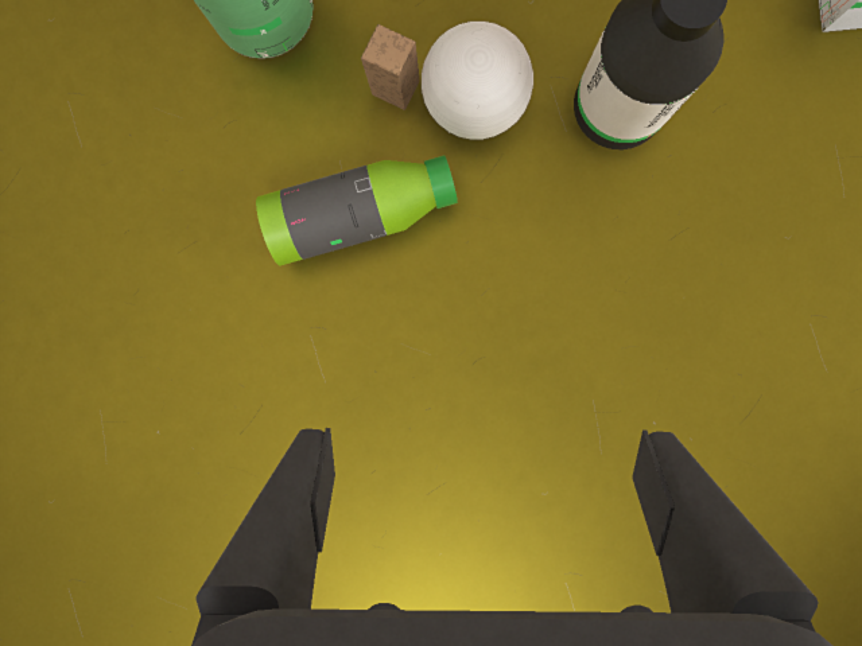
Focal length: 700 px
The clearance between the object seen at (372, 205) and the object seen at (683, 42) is 0.090 m.
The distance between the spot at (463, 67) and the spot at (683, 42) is 0.117 m.
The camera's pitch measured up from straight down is 3°.
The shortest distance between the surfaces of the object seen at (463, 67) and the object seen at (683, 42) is 0.030 m.
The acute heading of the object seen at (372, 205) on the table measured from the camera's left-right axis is 16°.
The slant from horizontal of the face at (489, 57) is 10°.
